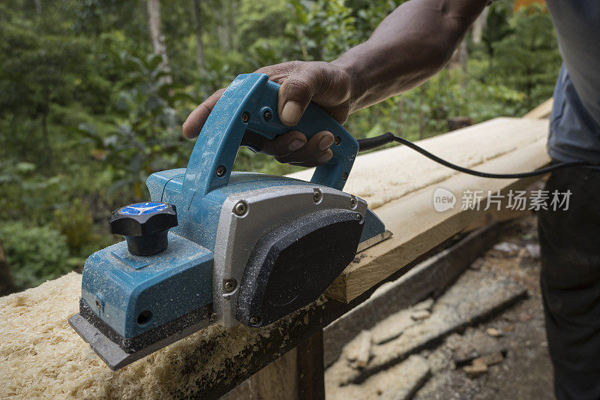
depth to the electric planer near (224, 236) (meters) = 0.39
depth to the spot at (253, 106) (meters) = 0.44
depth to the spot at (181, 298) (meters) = 0.38
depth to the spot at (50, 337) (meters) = 0.43
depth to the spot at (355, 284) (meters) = 0.50
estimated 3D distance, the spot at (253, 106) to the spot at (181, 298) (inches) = 7
